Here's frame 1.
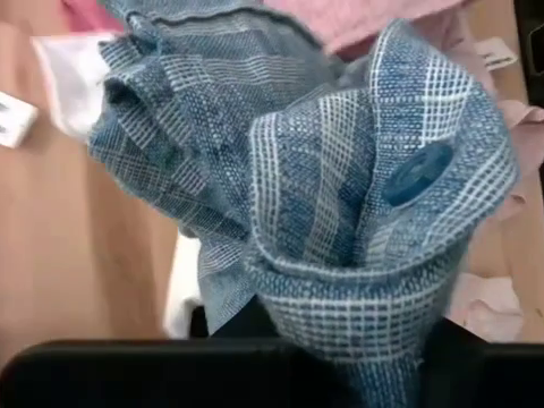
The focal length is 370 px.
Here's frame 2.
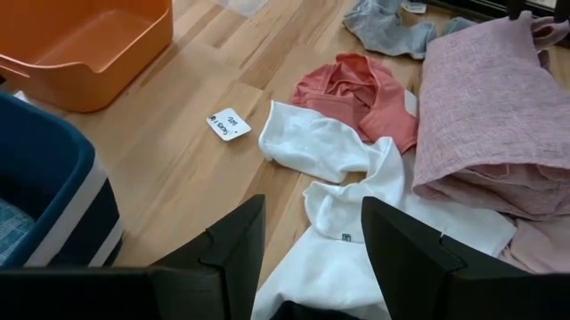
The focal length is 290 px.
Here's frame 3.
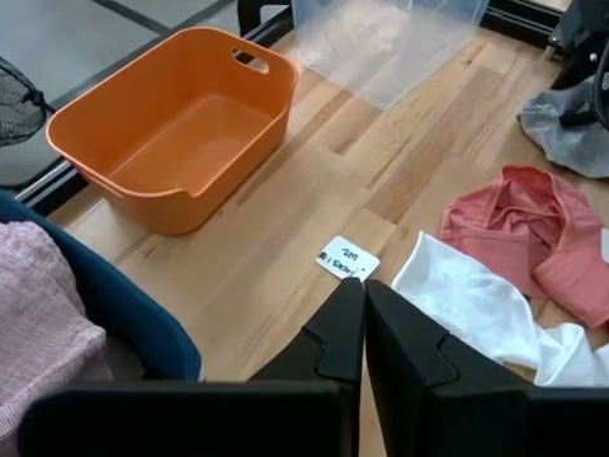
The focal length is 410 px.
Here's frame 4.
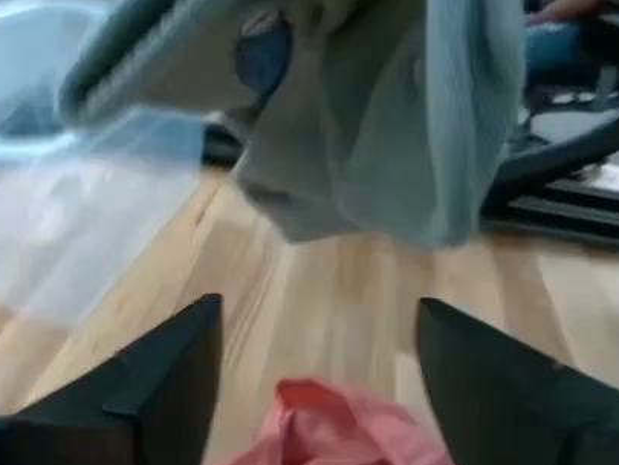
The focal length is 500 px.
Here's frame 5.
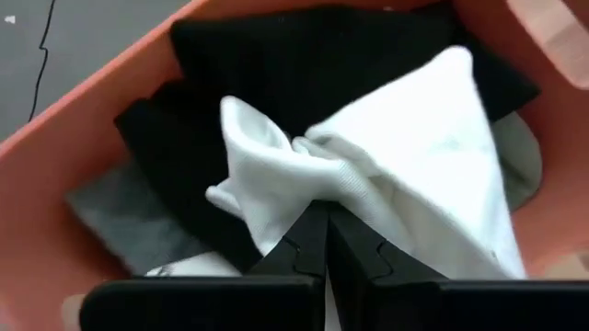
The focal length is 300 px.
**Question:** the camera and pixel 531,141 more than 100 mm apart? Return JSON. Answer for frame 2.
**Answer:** {"result": true}

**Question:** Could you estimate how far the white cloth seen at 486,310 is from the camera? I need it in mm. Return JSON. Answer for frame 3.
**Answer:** {"result_mm": 326}

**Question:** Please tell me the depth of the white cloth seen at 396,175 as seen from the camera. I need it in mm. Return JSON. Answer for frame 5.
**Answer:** {"result_mm": 80}

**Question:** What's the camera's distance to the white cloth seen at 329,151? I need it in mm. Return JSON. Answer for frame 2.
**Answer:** {"result_mm": 325}

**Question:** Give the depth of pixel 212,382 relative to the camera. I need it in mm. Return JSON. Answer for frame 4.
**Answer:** {"result_mm": 93}

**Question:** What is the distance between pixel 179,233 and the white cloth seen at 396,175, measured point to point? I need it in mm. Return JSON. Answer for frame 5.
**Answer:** {"result_mm": 75}

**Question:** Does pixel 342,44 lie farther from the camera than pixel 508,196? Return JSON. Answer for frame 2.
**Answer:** {"result": true}

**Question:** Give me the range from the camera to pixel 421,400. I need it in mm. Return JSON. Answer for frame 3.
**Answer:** {"result_mm": 60}

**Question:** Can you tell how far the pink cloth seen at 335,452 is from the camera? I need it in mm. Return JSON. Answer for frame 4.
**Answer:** {"result_mm": 271}

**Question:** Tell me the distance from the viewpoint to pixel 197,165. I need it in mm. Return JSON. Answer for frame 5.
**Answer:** {"result_mm": 98}

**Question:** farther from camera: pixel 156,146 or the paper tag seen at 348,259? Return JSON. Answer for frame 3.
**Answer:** {"result": "pixel 156,146"}

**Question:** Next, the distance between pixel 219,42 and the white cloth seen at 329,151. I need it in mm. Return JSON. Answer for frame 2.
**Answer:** {"result_mm": 242}

